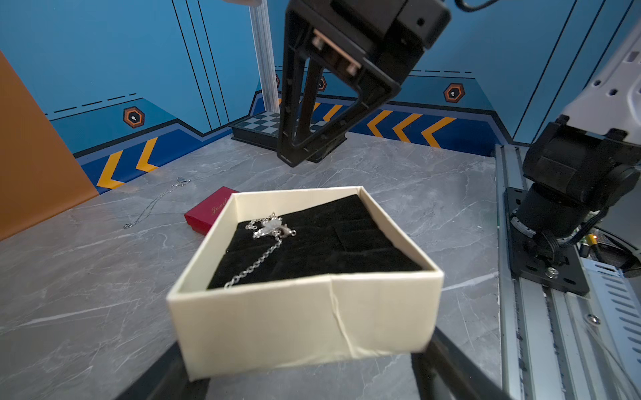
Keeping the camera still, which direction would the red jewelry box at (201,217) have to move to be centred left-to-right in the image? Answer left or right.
right
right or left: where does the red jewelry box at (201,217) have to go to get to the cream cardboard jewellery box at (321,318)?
right
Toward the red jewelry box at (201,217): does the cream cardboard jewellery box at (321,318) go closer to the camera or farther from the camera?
farther
